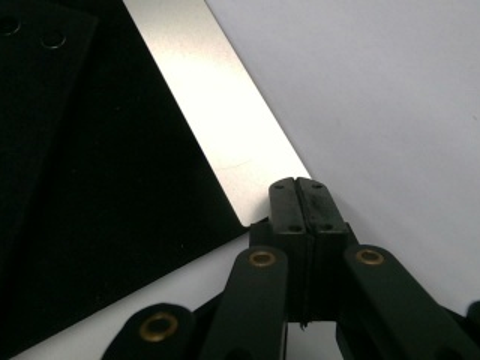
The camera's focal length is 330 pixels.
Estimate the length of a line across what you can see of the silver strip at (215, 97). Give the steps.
Real size ≈ 2.6 cm
Endpoints: (183, 115), (250, 79)
Apparent size = sqrt((250 - 183)^2 + (115 - 79)^2) = 76 px
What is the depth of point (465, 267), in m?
0.12
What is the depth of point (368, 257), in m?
0.07
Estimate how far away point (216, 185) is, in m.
0.10
